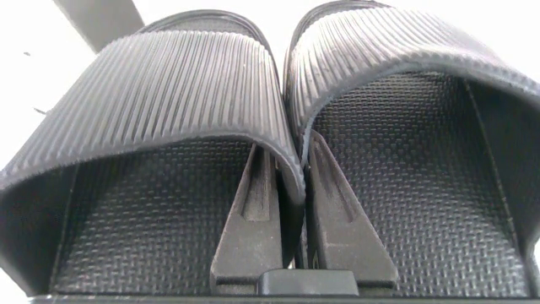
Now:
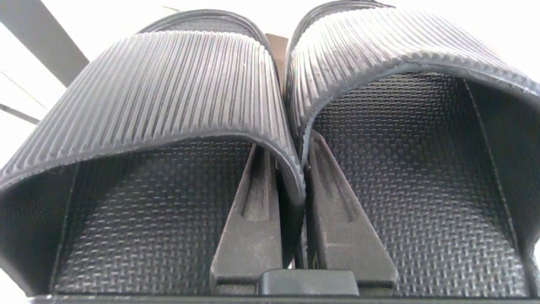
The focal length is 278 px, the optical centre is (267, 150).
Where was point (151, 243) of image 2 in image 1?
moved
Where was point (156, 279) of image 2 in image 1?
moved
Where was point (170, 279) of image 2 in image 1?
moved
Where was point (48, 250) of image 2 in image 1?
on the gripper
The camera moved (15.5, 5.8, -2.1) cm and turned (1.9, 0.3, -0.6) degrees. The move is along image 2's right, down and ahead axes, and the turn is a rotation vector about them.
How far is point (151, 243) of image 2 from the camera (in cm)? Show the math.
Match in image 1: it moved, so can't triangulate
Depth ≈ 11.4 cm
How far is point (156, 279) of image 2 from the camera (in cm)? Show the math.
Match in image 1: it moved, so can't triangulate
Depth ≈ 11.0 cm
